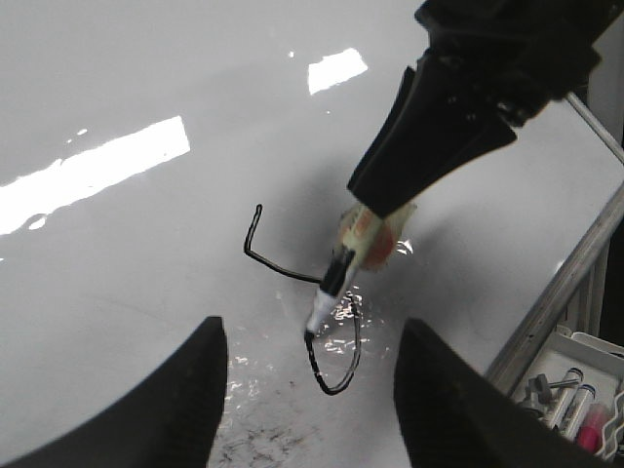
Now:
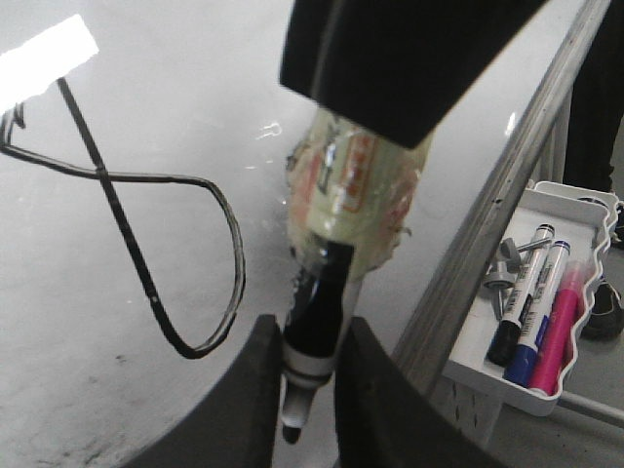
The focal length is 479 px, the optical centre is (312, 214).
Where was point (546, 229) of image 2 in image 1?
[575, 372]
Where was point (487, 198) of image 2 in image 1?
[522, 332]
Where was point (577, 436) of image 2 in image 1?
out of view
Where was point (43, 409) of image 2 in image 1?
[254, 402]
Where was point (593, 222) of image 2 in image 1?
[617, 374]
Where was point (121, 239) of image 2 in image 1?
[297, 313]
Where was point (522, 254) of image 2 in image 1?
[553, 390]
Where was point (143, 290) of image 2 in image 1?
[306, 345]
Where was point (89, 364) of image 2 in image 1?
[277, 382]
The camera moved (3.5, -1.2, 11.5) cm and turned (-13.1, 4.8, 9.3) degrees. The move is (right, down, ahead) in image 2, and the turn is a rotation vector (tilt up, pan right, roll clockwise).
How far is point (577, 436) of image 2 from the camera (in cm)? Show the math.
Match in image 1: out of view, so can't triangulate
Depth by eye ≈ 104.2 cm
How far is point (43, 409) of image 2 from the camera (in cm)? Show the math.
Match in image 1: (254, 402)
Lens distortion: small
Corrected for the turn = (254, 402) rotated by (13.1, -4.8, -9.3) degrees = (239, 295)
Shift in x = 239 − 43 = 196 px
Pixels from centre = 239 − 312 = -73 px
Depth = (focal length × move right − pixels from centre × move ahead) / shift = (479 × 3.5 − (-73) × 11.5) / 196 = (1676.5 − (-839.5)) / 196 = 2516 / 196 = 12.8 cm
